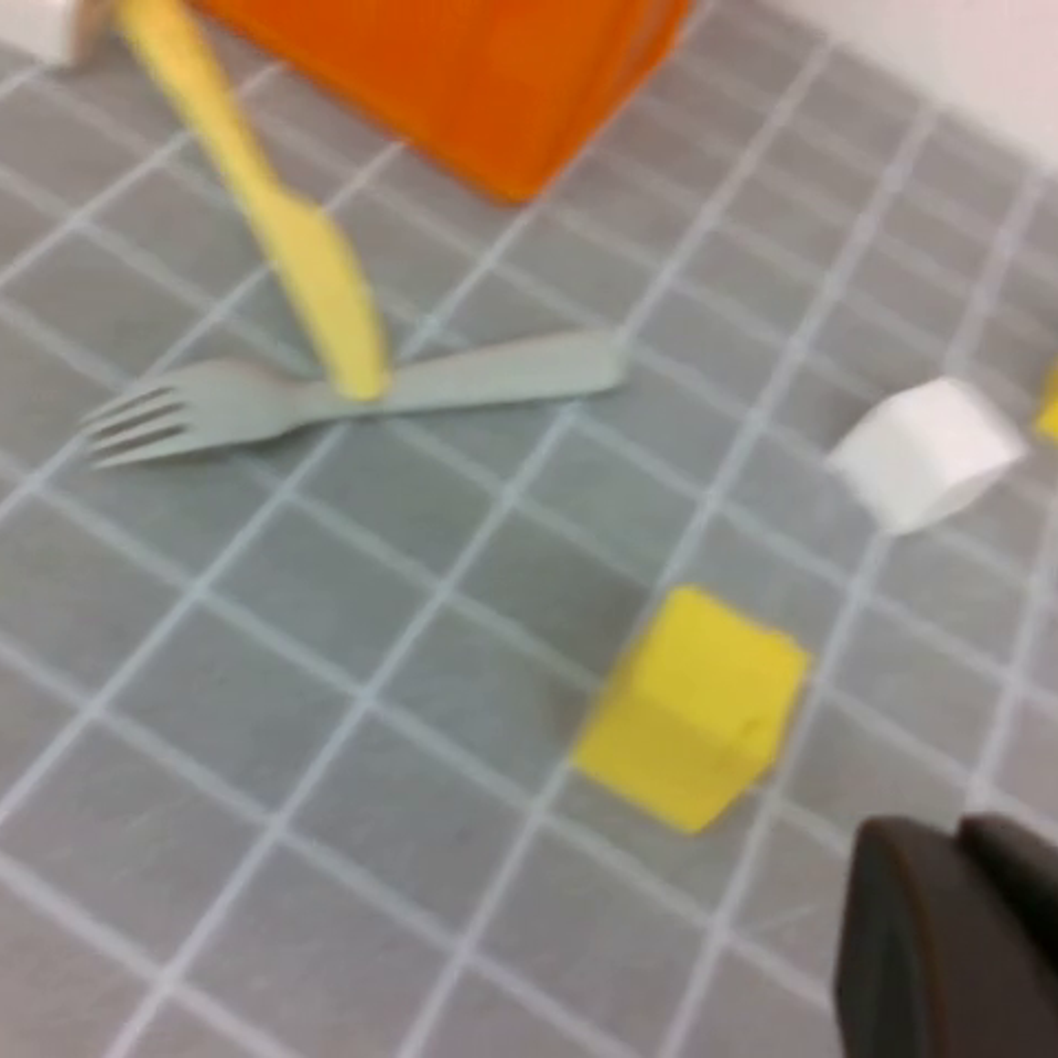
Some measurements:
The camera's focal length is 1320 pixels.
How far from the camera would you say the white charger block at (x=935, y=446) is? Tell me briefly. -> It's 373 millimeters away.
Determine whether the white charger block at (x=935, y=446) is wider than 30 millimeters. (yes/no) -> Yes.
How far is the white charger block at (x=935, y=446) located from the fork at (x=206, y=406)? Tell me briefly. -> They're about 203 millimeters apart.
